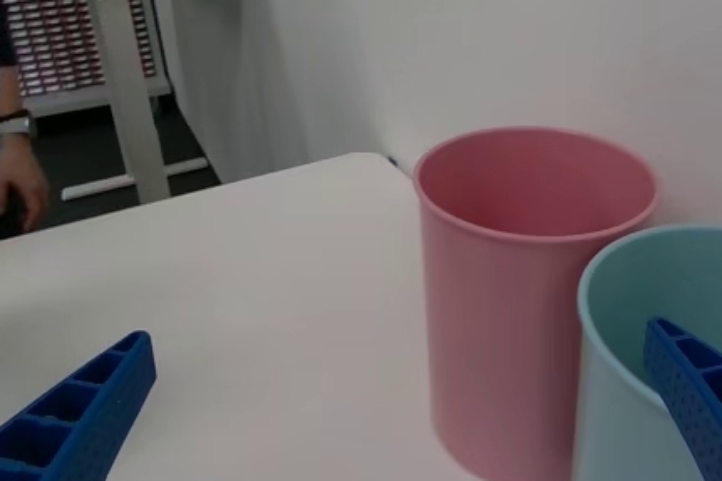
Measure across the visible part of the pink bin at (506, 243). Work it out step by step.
Real size: about 26.2 cm
Opposite edges: (452, 453), (553, 130)
Size in the image = sqrt((553 - 452)^2 + (453 - 130)^2) = 338 px
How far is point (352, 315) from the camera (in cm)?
66.9
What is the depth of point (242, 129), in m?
1.988
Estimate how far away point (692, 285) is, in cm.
38.9
